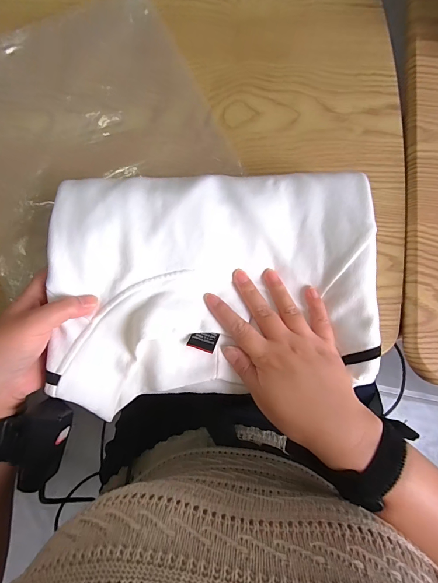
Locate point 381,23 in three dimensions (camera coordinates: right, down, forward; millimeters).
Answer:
(211, -350, 423)

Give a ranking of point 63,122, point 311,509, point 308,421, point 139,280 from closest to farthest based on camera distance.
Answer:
point 311,509
point 308,421
point 139,280
point 63,122

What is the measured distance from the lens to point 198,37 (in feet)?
1.357

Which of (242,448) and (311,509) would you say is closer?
(311,509)

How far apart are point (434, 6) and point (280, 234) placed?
391 mm

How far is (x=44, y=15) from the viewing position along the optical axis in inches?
16.72

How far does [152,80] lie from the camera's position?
405 mm

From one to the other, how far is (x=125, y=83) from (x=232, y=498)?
45.8cm

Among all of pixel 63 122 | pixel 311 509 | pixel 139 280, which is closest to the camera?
pixel 311 509

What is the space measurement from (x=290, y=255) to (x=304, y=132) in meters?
0.177

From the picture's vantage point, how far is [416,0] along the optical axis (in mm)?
419

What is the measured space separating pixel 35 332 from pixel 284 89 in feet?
1.266

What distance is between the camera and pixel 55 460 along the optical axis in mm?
280

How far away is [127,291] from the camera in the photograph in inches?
11.45

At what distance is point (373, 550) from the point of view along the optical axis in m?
0.185

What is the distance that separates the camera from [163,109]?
0.399 metres

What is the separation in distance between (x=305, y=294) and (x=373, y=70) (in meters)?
0.312

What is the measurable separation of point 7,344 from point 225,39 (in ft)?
1.424

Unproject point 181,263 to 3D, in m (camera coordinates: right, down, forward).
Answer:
(-0.034, -0.025, 0.296)

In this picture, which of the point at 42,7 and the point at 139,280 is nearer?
the point at 139,280

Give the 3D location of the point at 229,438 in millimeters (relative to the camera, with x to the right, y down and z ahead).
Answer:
(13, 187, 411)

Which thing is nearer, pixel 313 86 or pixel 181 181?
pixel 181 181

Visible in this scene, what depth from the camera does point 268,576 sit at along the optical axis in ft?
0.560
